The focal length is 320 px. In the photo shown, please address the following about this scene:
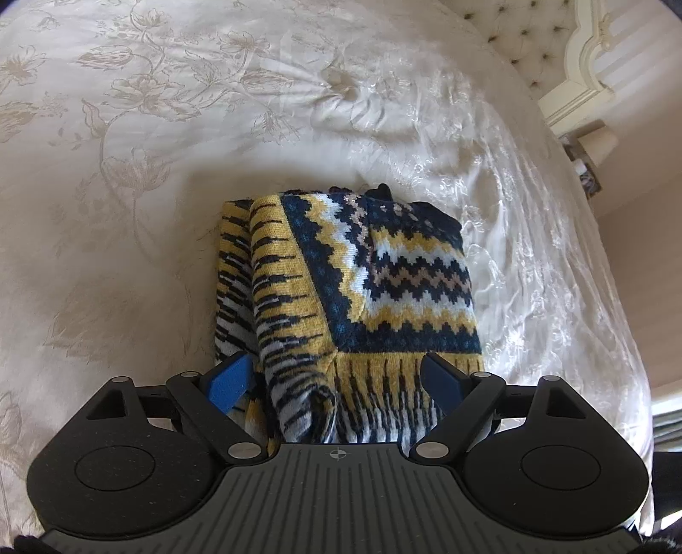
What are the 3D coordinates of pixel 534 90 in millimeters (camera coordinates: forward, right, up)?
(1142, 1004, 985)

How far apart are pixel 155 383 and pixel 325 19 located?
1.981ft

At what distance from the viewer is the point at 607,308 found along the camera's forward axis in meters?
0.619

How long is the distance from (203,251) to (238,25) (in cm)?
32.5

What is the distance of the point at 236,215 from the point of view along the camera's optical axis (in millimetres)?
197

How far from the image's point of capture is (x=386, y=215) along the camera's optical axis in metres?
0.246

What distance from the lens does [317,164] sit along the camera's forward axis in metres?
0.270

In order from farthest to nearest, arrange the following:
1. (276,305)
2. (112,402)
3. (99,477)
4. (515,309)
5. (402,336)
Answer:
(515,309), (402,336), (276,305), (112,402), (99,477)

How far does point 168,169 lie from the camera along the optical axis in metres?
0.193

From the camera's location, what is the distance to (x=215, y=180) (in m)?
0.212

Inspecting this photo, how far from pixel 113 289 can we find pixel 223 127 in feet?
0.524

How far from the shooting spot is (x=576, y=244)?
0.721 metres

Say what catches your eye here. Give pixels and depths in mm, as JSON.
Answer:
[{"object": "cream bedspread", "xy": [128, 128], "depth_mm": 181}, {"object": "folded sweater", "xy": [384, 273], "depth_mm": 220}]

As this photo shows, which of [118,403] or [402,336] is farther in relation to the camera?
[402,336]

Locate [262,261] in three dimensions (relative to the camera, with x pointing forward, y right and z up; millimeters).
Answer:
(177, -42, 13)

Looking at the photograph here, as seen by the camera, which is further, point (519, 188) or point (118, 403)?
point (519, 188)

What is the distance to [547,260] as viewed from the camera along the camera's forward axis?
0.524 metres
